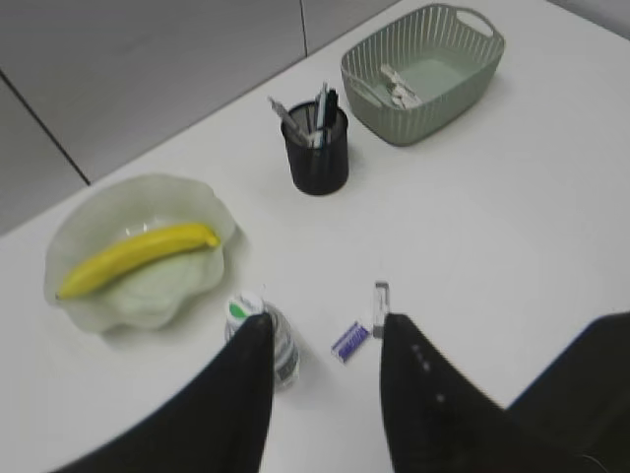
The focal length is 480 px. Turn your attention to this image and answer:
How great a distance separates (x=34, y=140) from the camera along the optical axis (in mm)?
589

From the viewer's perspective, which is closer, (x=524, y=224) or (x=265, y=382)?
(x=265, y=382)

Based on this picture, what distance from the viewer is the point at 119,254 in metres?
0.573

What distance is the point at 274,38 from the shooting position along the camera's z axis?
734 millimetres

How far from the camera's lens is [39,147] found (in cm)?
59.9

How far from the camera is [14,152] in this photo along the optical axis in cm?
58.2

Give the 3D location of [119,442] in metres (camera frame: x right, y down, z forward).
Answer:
(-0.027, 0.031, 0.067)

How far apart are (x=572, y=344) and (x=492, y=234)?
14.9cm

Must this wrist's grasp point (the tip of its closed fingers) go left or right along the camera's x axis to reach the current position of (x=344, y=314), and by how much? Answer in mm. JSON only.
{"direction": "right", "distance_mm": 30}

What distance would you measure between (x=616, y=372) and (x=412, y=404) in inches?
20.41

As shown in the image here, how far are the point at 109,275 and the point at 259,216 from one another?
0.193 metres

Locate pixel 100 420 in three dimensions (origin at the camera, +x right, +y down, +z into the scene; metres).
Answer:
(-0.224, 0.211, 0.512)

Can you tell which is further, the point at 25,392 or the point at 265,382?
the point at 25,392

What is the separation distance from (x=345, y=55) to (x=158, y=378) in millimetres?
471

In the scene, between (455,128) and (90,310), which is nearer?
(90,310)

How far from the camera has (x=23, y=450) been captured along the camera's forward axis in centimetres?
50.0

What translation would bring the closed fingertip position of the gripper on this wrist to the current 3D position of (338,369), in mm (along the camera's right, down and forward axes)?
(22, 126, 402)

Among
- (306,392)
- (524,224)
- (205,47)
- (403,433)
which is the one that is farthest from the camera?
(205,47)

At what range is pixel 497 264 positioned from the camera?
0.572 metres

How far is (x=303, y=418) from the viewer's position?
0.498 m

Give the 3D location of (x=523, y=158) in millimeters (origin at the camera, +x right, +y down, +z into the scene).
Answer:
(278, -81, 651)

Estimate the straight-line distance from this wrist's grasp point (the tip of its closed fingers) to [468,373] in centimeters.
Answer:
43.9

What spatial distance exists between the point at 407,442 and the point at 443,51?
0.745 m

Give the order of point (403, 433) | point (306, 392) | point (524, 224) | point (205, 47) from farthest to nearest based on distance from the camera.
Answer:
point (205, 47), point (524, 224), point (306, 392), point (403, 433)

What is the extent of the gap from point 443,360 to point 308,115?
1.789ft

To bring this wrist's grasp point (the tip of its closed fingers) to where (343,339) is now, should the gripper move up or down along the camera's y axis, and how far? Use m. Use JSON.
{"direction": "down", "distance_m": 0.097}

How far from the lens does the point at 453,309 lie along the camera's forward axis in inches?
21.55
